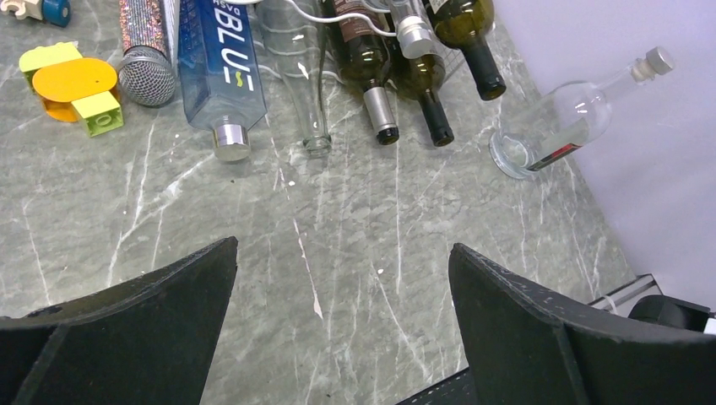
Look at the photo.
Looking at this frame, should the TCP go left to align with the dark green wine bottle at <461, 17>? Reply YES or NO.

NO

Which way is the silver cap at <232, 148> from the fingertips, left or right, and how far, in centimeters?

left: 11.3 cm

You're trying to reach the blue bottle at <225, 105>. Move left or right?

left

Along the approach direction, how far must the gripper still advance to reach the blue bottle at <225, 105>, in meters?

about 0.199 m

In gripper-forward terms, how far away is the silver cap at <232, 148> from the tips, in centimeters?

about 17.6 cm

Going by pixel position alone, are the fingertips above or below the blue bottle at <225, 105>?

below

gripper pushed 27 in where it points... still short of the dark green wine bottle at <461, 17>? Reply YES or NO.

NO

